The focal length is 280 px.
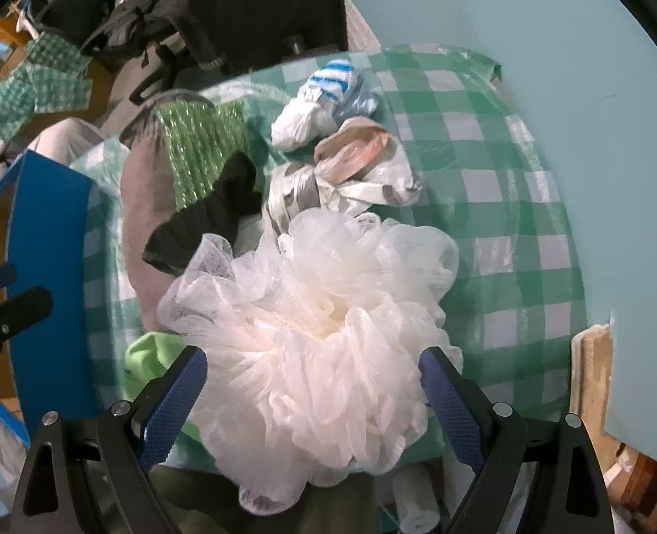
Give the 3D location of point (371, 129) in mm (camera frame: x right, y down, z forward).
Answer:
(32, -99, 186)

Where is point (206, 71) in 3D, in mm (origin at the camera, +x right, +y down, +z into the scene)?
(-598, -993, 1079)

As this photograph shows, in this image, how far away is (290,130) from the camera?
0.681ft

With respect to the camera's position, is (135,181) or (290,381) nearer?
(290,381)

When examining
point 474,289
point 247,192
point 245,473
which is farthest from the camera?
point 474,289

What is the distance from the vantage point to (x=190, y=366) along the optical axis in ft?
0.304

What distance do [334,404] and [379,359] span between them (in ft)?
0.095

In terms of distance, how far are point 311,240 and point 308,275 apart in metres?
0.018

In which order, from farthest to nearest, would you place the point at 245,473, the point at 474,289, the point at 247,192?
the point at 474,289
the point at 247,192
the point at 245,473

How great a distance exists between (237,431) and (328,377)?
0.179 ft

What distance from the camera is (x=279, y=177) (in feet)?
0.675

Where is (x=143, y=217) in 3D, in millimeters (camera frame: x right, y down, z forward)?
(-152, -43, 196)

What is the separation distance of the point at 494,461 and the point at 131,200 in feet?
0.924

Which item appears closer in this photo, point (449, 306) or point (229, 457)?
point (229, 457)

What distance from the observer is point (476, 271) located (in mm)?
217

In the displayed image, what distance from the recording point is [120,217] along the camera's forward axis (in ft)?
0.849

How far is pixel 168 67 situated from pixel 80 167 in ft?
3.806

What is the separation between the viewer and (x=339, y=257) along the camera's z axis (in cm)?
13.7

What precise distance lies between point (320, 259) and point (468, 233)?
6.02 inches

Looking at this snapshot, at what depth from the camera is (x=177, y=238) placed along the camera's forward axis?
0.182m

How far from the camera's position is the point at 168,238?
181 mm

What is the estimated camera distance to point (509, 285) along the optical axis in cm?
21.3
